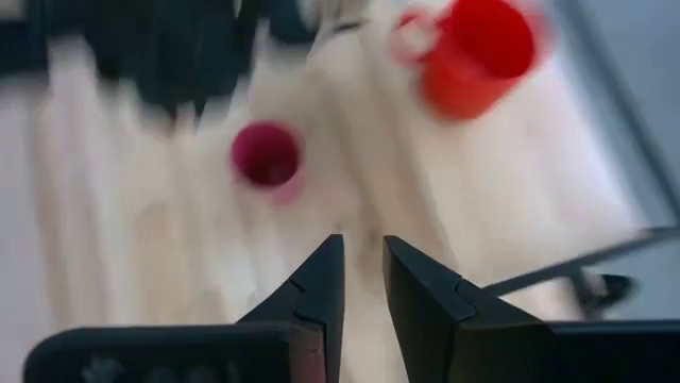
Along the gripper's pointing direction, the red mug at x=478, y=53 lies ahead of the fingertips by 26 centimeters.
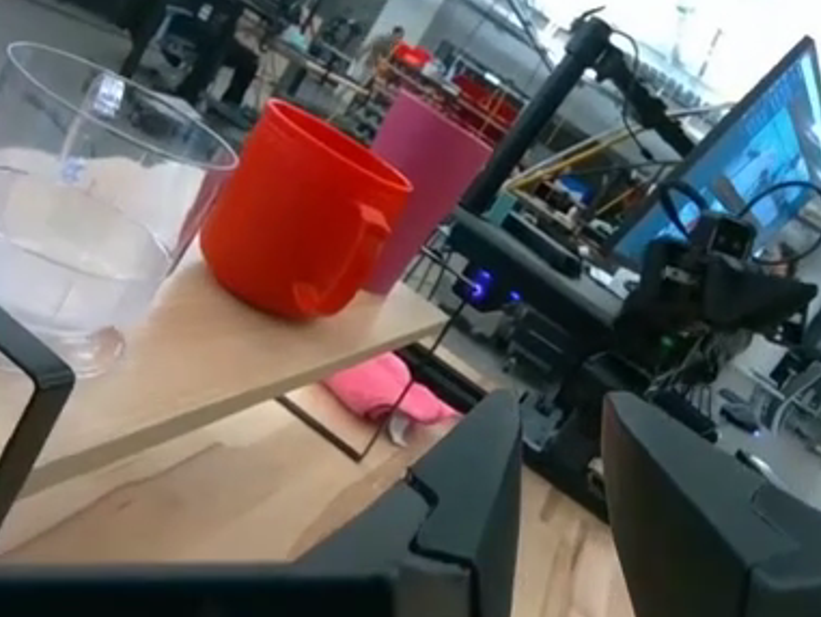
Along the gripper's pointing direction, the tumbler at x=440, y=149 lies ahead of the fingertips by 40 centimeters.
